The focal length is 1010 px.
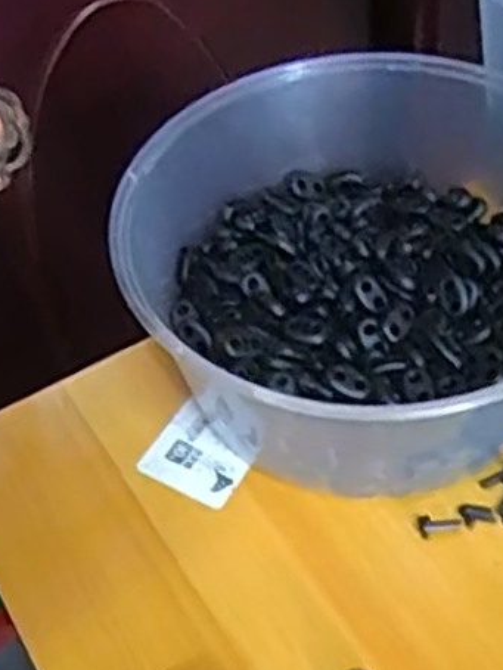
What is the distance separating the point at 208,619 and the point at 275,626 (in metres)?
0.029

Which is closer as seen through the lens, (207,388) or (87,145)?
(207,388)

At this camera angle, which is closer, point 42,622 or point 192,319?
point 42,622

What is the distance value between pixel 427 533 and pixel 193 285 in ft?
0.548

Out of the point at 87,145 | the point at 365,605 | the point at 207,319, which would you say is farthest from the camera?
the point at 87,145

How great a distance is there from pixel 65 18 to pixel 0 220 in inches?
5.68

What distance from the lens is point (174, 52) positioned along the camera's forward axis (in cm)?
66.1

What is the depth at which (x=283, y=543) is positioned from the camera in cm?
44.9

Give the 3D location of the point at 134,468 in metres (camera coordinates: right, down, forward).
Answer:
(-0.056, 0.064, 0.482)

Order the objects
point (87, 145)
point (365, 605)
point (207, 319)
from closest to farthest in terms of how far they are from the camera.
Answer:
point (365, 605) → point (207, 319) → point (87, 145)

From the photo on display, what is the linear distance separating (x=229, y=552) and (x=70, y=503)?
0.261 ft

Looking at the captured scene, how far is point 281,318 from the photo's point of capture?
480mm

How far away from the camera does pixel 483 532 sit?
44.8cm

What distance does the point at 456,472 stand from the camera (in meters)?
0.464

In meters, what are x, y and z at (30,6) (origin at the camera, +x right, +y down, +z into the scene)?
(-0.128, -0.189, 0.587)

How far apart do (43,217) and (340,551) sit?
35.7 cm

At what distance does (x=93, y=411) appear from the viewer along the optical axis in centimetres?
50.6

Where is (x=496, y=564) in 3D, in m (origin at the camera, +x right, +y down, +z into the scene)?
(0.107, 0.100, 0.438)

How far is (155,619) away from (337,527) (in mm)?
90

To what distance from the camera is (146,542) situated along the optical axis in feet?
1.494

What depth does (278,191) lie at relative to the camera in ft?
1.802

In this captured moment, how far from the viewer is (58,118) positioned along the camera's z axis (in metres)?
0.652

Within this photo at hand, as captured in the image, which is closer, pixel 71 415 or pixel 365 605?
pixel 365 605
